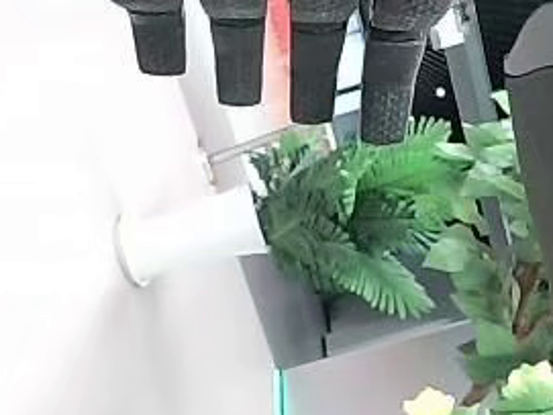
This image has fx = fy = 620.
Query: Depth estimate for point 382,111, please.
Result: 16.6 centimeters from the camera.
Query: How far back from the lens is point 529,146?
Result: 8.2 centimeters.
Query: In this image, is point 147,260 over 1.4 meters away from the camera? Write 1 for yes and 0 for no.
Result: 1
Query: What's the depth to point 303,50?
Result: Point 303,50 sits about 15.6 centimeters away.
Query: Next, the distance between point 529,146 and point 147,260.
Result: approx 187.3 centimeters
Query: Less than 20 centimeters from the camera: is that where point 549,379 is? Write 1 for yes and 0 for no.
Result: 0
